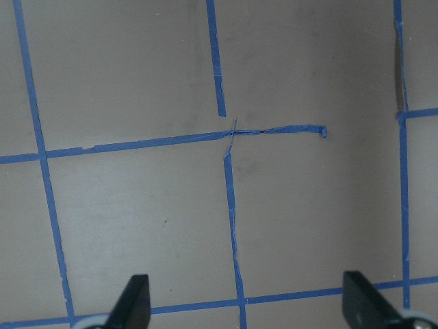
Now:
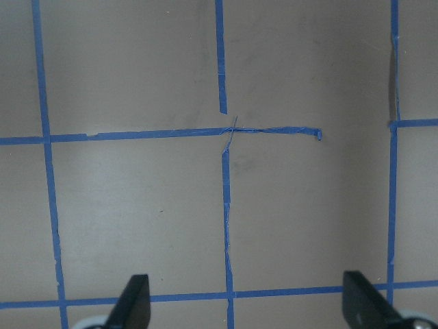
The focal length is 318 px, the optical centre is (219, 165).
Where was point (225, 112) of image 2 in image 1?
[224, 115]
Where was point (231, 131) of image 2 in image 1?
[232, 135]
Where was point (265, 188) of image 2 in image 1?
[271, 191]
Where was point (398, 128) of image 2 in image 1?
[407, 119]
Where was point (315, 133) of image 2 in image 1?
[320, 131]
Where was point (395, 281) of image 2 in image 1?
[411, 277]
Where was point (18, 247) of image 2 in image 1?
[23, 266]
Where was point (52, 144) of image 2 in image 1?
[48, 160]
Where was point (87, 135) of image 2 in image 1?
[84, 148]
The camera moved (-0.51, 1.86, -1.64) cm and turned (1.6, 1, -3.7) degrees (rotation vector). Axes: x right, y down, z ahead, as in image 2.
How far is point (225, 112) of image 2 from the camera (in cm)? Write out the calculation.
Same point in image 1: (224, 115)
Lens distortion: small
Without the rotation = (224, 115) rotated by (-1.6, -1, 3.7) degrees = (221, 124)
Parallax in y = 124 - 112 = 12 px
Pixels from centre = 124 - 165 = -41 px
Depth = (focal length * move down - pixels from centre * move ahead) / parallax = (318 * 1.86 - (-41) * (-1.64)) / 12 = (591.48 - 67.24) / 12 = 524.24 / 12 = 43.7 cm
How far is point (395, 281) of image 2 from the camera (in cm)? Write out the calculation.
Same point in image 1: (411, 277)
Lens distortion: small
Without the rotation = (411, 277) rotated by (-1.6, -1, 3.7) degrees = (398, 298)
Parallax in y = 298 - 281 = 17 px
Pixels from centre = 298 - 165 = 133 px
Depth = (focal length * move down - pixels from centre * move ahead) / parallax = (318 * 1.86 - 133 * (-1.64)) / 17 = (591.48 - (-218.12)) / 17 = 809.6 / 17 = 47.6 cm
